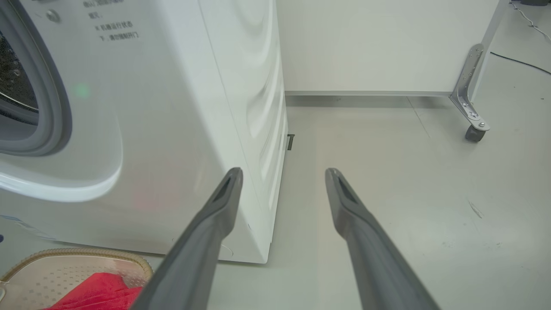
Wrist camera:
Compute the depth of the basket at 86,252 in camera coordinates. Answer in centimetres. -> 33 cm
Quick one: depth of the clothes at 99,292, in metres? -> 0.31 m
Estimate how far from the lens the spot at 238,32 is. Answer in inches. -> 9 in
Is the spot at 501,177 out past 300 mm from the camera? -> yes
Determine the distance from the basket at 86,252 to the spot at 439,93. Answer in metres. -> 1.01 m
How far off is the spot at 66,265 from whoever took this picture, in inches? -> 14 in
